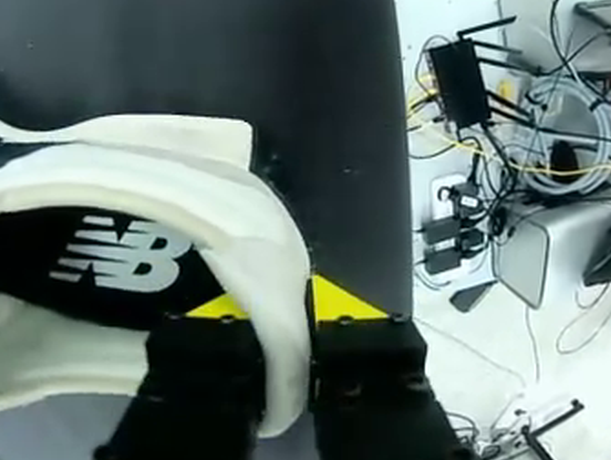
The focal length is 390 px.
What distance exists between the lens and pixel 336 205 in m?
0.192

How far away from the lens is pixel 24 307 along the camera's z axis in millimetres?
114

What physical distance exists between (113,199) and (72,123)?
0.106 metres

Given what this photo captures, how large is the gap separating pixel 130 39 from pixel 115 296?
12.0 cm

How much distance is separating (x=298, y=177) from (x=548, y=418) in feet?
6.883

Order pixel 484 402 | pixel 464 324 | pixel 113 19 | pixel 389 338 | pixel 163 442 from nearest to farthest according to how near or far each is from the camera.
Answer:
pixel 163 442, pixel 389 338, pixel 113 19, pixel 464 324, pixel 484 402

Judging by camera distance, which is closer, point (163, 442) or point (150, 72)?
point (163, 442)

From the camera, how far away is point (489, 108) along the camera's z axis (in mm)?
818

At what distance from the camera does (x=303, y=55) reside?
166mm

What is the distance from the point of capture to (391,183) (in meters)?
0.192

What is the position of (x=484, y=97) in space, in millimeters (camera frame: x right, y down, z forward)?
(433, -293, 808)

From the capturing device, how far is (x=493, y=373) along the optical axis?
1.301 m

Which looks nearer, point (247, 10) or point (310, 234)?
point (247, 10)

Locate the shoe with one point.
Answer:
(19, 143)

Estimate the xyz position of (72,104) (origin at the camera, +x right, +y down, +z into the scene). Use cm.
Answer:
(-11.8, -5.8, 16.1)

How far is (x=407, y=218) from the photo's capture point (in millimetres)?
200

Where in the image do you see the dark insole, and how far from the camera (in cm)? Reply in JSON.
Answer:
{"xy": [119, 256], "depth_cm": 12.5}

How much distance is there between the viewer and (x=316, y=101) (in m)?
0.174

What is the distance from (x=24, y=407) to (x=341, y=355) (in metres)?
0.304
